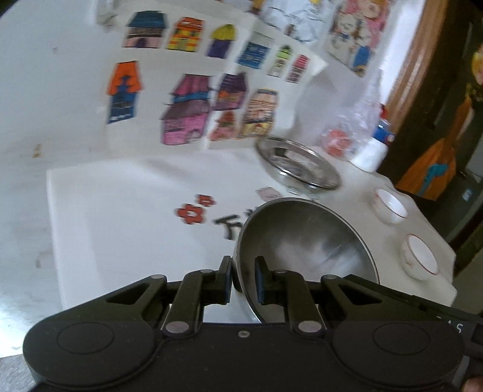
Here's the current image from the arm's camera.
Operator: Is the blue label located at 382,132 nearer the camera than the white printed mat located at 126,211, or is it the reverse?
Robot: the white printed mat
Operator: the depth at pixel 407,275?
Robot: approximately 0.281 meters
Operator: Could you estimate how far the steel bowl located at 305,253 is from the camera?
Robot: approximately 0.183 meters
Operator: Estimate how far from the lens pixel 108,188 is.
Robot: approximately 0.222 meters
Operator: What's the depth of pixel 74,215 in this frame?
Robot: approximately 0.179 meters
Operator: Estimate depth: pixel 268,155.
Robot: approximately 0.364 meters
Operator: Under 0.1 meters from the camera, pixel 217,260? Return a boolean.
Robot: false
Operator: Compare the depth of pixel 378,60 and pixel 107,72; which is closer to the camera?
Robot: pixel 107,72
